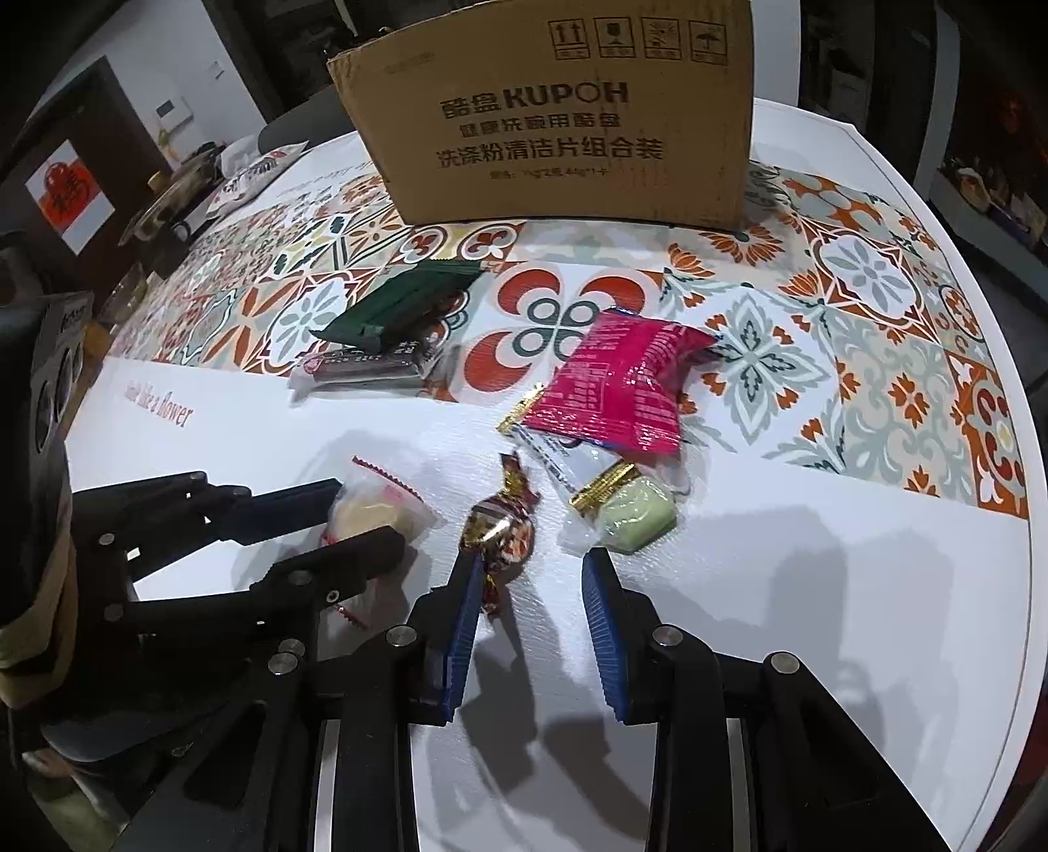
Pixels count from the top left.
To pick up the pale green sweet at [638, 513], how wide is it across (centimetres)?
About 2.8 centimetres across.
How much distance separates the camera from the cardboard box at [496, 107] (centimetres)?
Around 15.9 centimetres.
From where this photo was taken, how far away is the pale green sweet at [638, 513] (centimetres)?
I'd estimate 13.0 centimetres.
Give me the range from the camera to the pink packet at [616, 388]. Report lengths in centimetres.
It's roughly 13.2 centimetres from the lens.
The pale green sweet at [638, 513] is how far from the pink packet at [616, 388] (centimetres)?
roughly 4.2 centimetres
